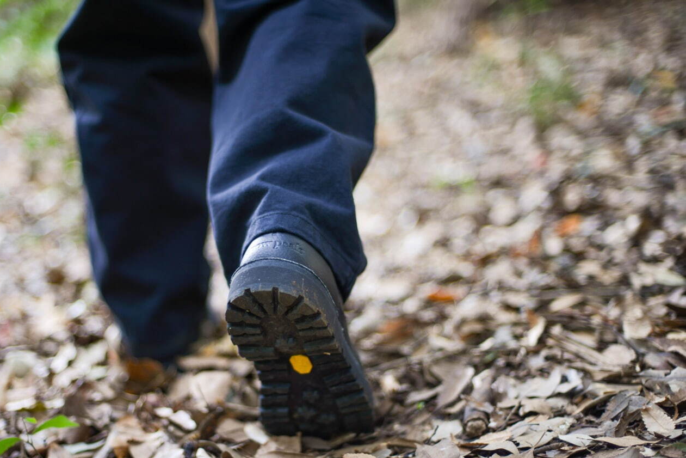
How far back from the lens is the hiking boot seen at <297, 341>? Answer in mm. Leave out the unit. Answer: 599
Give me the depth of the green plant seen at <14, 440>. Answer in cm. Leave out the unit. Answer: 64.8
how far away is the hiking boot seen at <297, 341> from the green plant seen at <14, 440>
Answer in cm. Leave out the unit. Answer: 26.4
